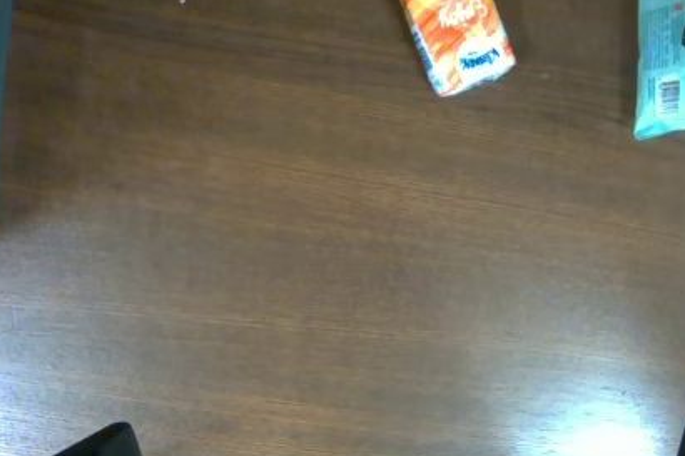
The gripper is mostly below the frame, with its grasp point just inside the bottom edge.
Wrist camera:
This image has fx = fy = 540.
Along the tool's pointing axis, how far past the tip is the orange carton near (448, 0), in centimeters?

Close to 30.5 centimeters.

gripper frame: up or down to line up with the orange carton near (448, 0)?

Move the gripper up.

